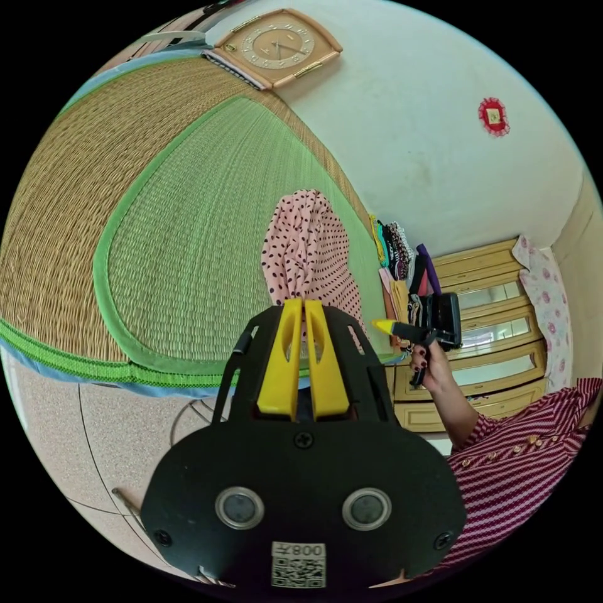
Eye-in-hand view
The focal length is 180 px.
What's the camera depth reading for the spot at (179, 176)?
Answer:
18.8 cm
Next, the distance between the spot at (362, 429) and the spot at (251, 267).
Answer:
28.2 cm
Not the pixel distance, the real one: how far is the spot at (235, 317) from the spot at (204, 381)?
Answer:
9.8 cm
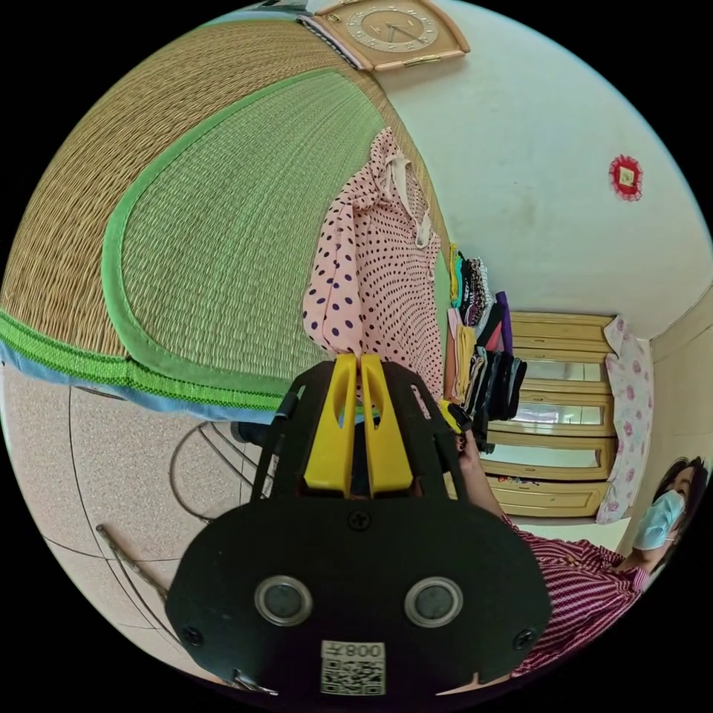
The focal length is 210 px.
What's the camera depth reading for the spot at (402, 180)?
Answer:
49.3 cm
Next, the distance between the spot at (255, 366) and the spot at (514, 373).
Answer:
173.1 cm
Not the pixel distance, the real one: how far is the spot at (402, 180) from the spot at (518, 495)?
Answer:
256.6 cm
